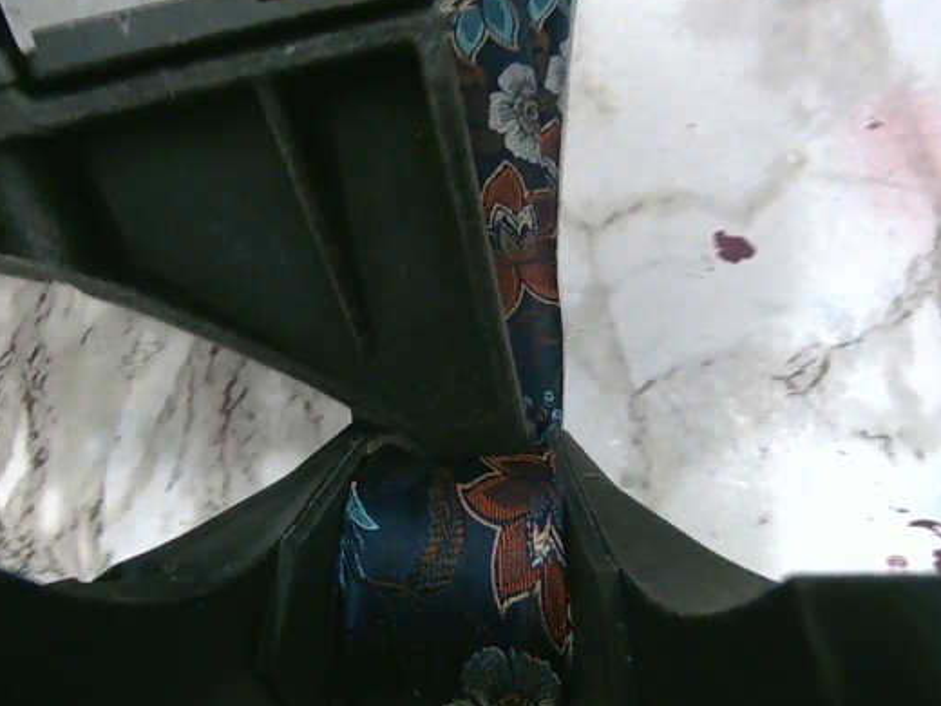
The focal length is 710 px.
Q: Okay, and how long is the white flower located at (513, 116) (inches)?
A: 0.7 in
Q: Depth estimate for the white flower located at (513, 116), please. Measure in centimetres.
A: 13.4 cm
